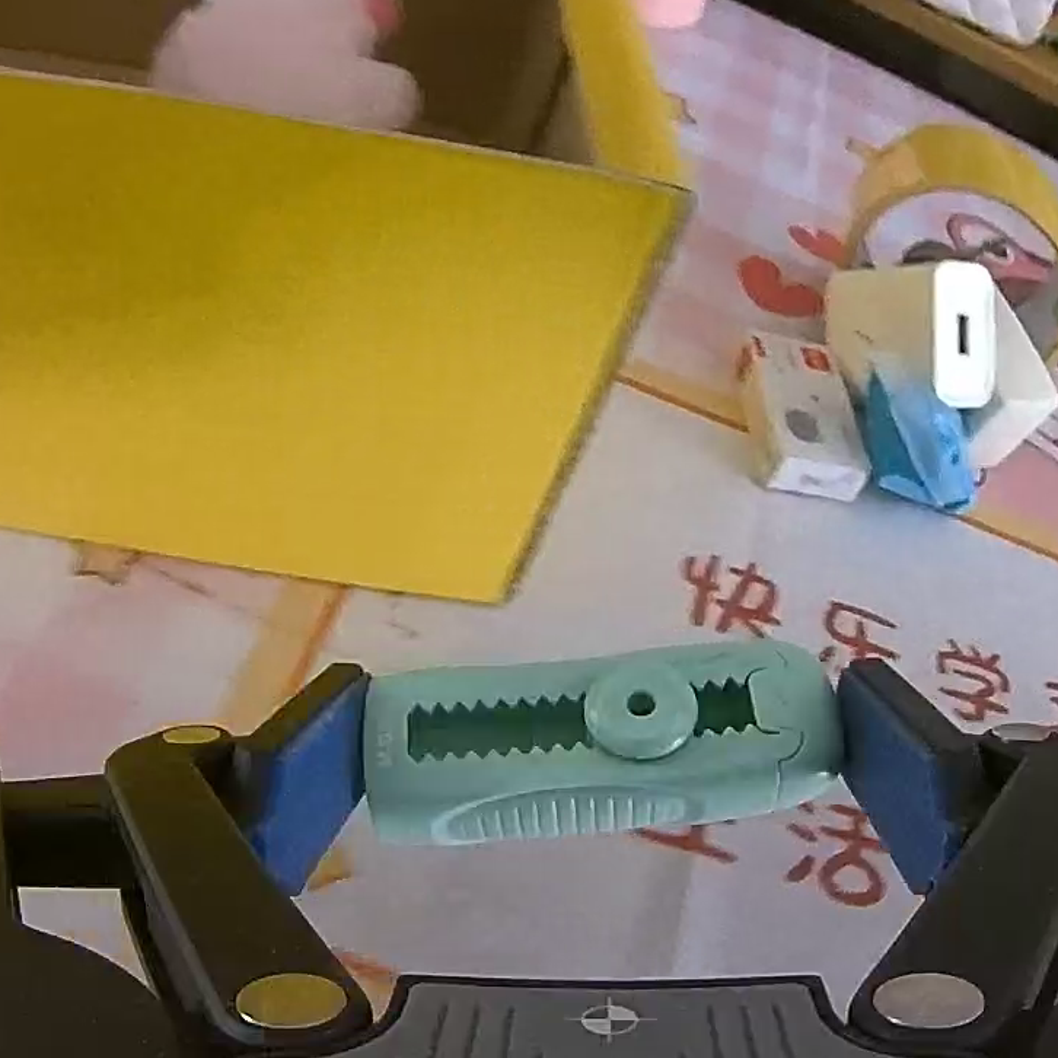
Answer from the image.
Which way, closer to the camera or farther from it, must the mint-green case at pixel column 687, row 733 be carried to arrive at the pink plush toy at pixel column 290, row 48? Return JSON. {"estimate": "farther"}
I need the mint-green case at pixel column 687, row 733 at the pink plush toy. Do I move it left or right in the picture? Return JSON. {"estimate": "left"}
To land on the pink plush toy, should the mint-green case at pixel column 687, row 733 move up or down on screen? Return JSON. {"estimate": "up"}
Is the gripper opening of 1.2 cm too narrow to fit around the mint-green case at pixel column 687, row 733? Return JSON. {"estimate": true}
